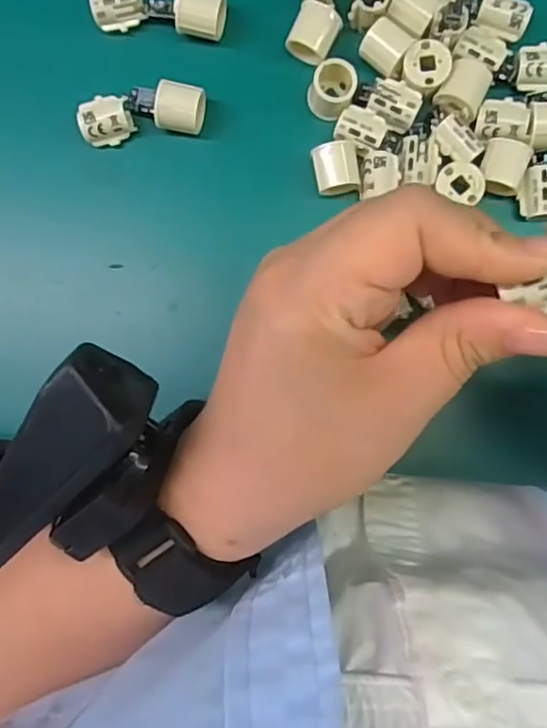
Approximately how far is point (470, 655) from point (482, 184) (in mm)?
182

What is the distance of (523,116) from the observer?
25.4 cm

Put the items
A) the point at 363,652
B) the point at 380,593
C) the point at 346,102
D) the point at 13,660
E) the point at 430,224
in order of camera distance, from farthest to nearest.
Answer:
1. the point at 346,102
2. the point at 13,660
3. the point at 380,593
4. the point at 363,652
5. the point at 430,224

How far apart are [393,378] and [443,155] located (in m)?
0.143

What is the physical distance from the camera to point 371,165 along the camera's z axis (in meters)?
0.262

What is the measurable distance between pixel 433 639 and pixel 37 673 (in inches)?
5.36

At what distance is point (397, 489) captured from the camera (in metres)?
0.288

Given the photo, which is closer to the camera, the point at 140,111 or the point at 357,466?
the point at 357,466

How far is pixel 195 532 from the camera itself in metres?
0.185

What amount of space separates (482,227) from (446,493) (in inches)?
6.72

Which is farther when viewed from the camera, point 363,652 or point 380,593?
point 380,593

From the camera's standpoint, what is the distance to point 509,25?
0.259 meters

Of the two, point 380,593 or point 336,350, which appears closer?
point 336,350

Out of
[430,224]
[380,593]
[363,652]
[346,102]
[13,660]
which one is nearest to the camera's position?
[430,224]

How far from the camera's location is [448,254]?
0.148 m

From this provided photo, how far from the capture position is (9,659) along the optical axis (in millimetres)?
215

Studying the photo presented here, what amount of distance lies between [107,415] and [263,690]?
3.17 inches

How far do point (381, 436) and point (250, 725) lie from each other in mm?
78

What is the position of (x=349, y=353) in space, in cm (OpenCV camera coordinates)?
(2.0, -0.3, 15.6)

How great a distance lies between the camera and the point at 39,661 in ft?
0.695

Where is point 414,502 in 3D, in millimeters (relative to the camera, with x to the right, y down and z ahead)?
(66, 64, 282)

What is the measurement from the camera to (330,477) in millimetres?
165

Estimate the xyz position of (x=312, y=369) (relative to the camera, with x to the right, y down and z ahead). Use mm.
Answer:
(10, 1, 155)
